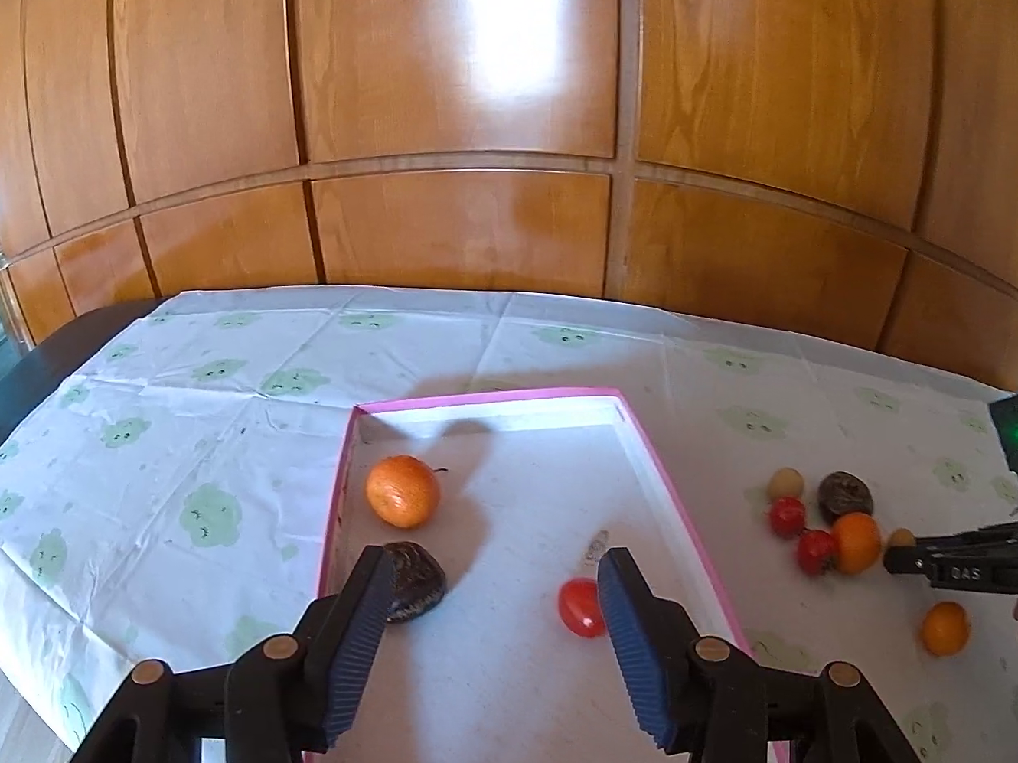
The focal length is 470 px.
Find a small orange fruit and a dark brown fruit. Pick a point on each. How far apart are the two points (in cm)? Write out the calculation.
Small orange fruit: at (402, 487), depth ≈ 24.4 cm
Dark brown fruit: at (843, 493), depth ≈ 25.9 cm
Offset across the image ≈ 29.2 cm
Depth offset = 25.9 − 24.4 = 1.5 cm
Straight-line distance = √(offset across the image² + depth offset²) = √(29.2² + 1.5²) = 29.2 cm
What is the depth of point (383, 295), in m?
0.528
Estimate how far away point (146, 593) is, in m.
0.221
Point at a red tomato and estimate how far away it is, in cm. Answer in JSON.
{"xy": [575, 598], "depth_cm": 20.6}
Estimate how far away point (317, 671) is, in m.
0.069
